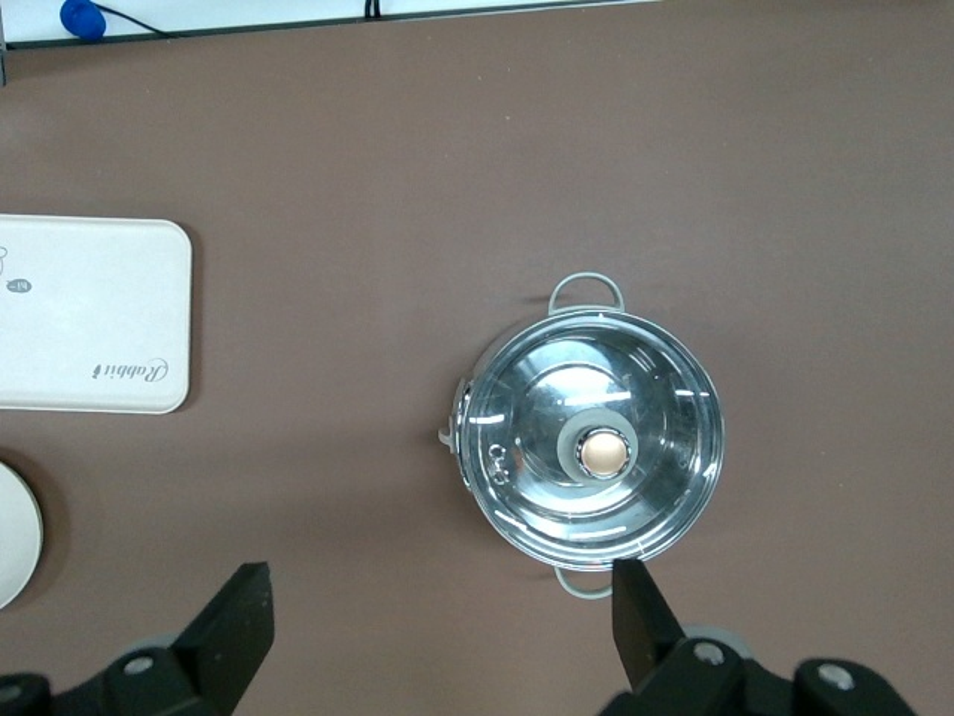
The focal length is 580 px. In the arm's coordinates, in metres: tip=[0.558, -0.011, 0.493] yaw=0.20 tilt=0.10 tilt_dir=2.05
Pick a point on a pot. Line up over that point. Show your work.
Pot: at (585, 439)
Going straight down, the gripper lands at: (477, 417)
Offset right in the picture: about 0.090 m
Offset up in the picture: about -0.011 m
Picture right, in the arm's axes = (cos(yaw), sin(yaw)) = (cos(0.20), sin(0.20)) = (0.980, 0.199)
Picture up, in the arm's axes = (-sin(yaw), cos(yaw)) = (-0.199, 0.980)
Move = offset right * picture right + offset up * picture up = 0.090 * (0.980, 0.199) + (-0.011) * (-0.199, 0.980) = (0.090, 0.007) m
Goal = tip + move = (0.558, -0.011) + (0.090, 0.007) = (0.648, -0.004) m
Distance to move = sqrt(0.090^2 + 0.007^2) = 0.090 m
Lined up to begin with (within 0.02 m)? 0.090 >= 0.02, so no
